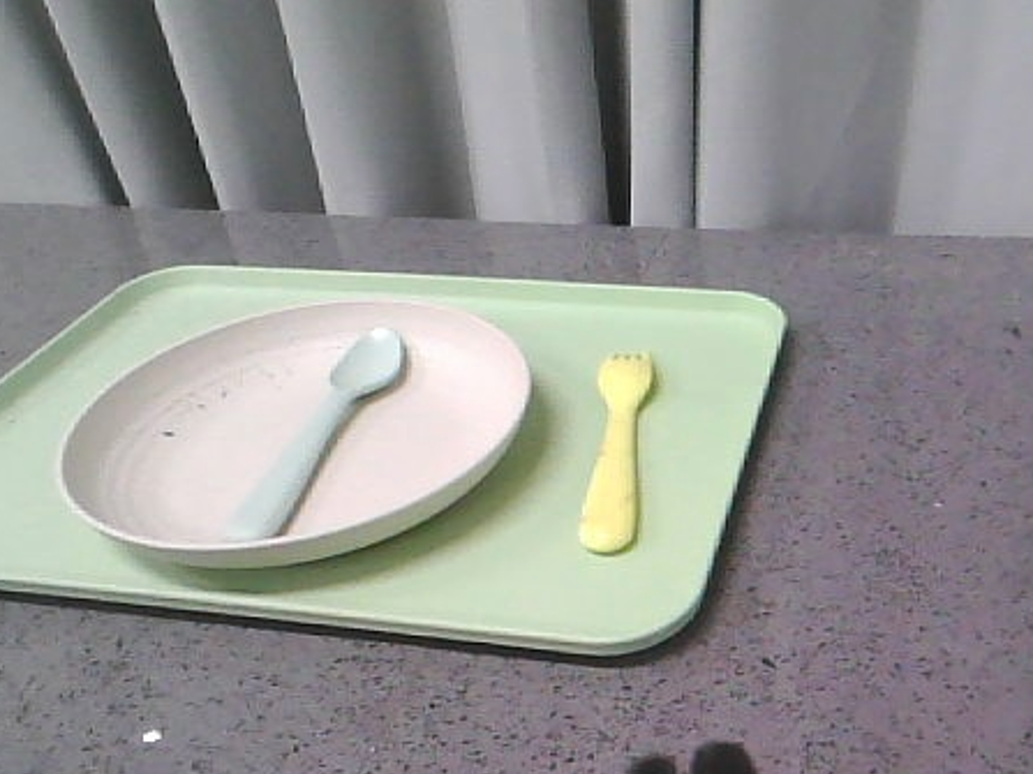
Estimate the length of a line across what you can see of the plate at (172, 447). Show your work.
Real size ≈ 19.3 cm
Edges: (60, 482), (529, 388)
Size in pixels = sqrt((529 - 60)^2 + (482 - 388)^2) = 478 px
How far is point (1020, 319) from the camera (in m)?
0.575
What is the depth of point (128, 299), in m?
0.640
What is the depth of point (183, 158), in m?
0.777
